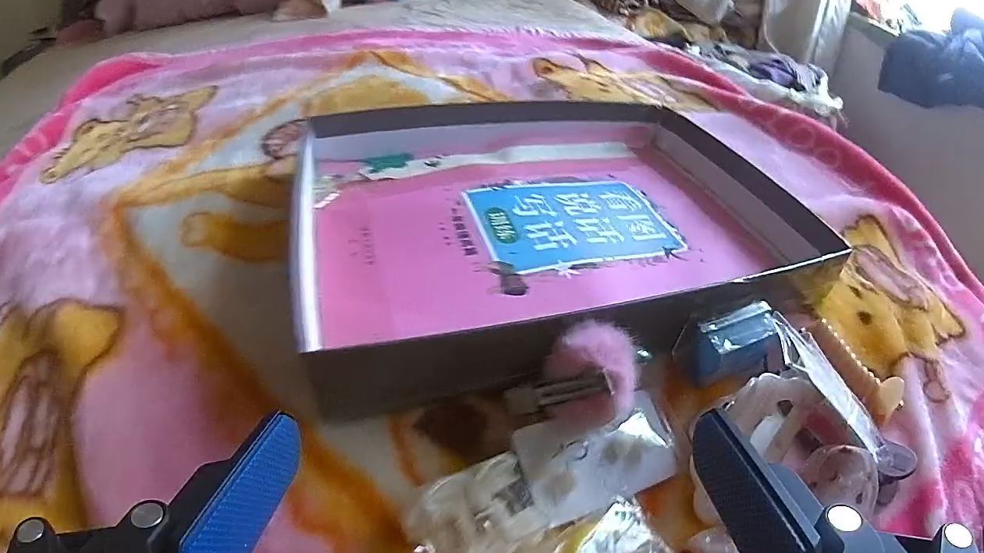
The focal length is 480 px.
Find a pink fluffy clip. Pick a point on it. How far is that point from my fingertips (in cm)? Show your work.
Where the fingertips would meet: pixel (490, 409), depth ≈ 13.1 cm
Pink fluffy clip: pixel (595, 345), depth ≈ 16.4 cm
Ahead = object depth - fingertip depth = 16.4 - 13.1 = 3.3 cm
Right of the fingertips ≈ 3.6 cm
Down from the fingertips ≈ -1.3 cm
Distance = √(ahead² + right² + down²) = √(3.3² + 3.6² + (-1.3)²) = 5.1 cm
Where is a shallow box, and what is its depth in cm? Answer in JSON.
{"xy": [452, 235], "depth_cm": 27.1}
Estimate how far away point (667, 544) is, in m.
0.154
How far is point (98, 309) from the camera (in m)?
0.199
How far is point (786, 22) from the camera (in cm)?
137.6
